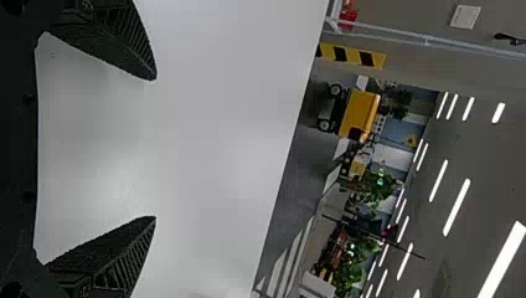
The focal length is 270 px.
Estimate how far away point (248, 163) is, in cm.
40.2
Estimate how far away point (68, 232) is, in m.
0.180
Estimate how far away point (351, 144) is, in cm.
850.0
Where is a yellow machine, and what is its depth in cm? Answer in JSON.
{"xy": [364, 101], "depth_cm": 378.6}
